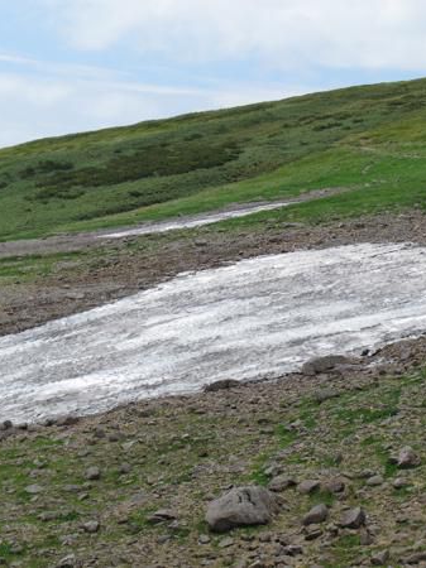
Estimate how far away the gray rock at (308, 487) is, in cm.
1443.8
